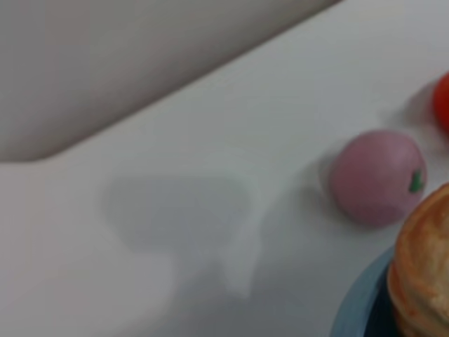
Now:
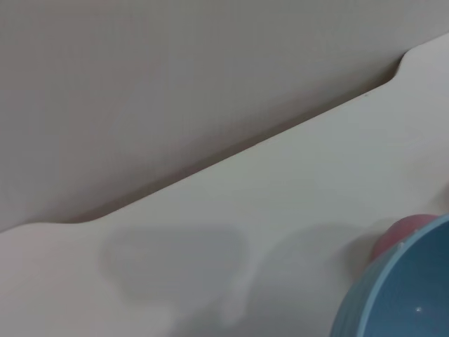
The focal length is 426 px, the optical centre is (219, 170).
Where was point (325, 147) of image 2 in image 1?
[286, 74]
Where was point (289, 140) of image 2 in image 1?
[249, 70]
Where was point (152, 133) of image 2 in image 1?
[102, 68]
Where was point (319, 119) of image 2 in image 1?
[280, 45]
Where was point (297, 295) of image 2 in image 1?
[258, 220]
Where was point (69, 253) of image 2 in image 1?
[30, 195]
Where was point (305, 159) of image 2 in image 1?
[266, 88]
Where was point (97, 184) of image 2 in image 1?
[52, 125]
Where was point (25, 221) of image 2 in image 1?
out of view
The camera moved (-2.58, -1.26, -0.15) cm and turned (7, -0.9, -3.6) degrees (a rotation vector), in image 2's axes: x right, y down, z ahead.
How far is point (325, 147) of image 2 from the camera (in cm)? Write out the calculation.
Match in image 1: (286, 74)
Lens distortion: small
Without the rotation = (286, 74) rotated by (-7, 0.9, 3.6) degrees = (296, 132)
Disparity in x = 296 − 325 = -29 px
Pixels from centre = 296 − 219 = 77 px
Depth = (focal length × move right − pixels from centre × move ahead) ÷ disparity = (426 × (-2.58) − 77 × (-0.15)) ÷ (-29) = (-1099.08 − (-11.55)) ÷ (-29) = -1087.53 ÷ (-29) = 37.5 cm
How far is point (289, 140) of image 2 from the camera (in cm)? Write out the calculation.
Match in image 1: (249, 70)
Lens distortion: small
Without the rotation = (249, 70) rotated by (-7, 0.9, 3.6) degrees = (260, 126)
Disparity in x = 260 − 289 = -29 px
Pixels from centre = 260 − 219 = 41 px
Depth = (focal length × move right − pixels from centre × move ahead) ÷ disparity = (426 × (-2.58) − 41 × (-0.15)) ÷ (-29) = (-1099.08 − (-6.15)) ÷ (-29) = -1092.93 ÷ (-29) = 37.7 cm
